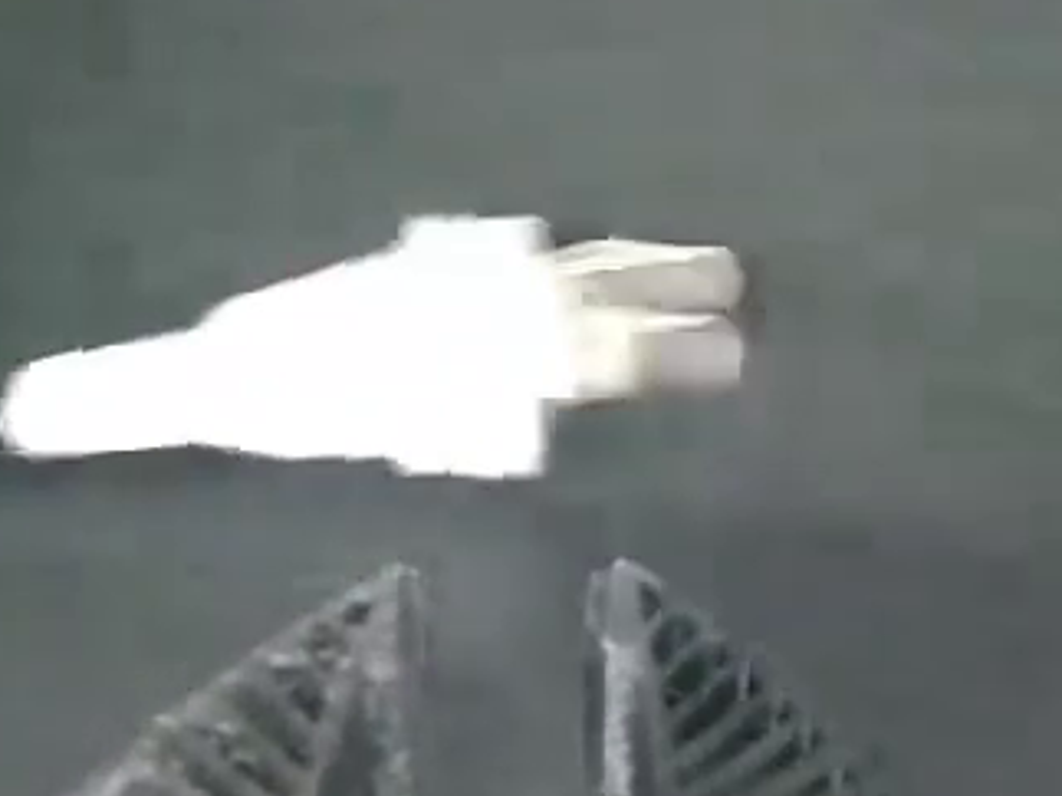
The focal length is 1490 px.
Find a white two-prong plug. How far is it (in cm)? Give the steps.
Pixel: (429, 353)
Endpoints: (103, 348), (741, 348)
Size in pixels = 741 - 103 = 638 px
Physical size ~ 5.7 cm
Depth = focal length * physical size / size in pixels = 1490 * 5.7 / 638 = 13.3 cm
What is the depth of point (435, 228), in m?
0.132
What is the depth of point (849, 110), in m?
0.130
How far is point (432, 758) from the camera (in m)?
0.146
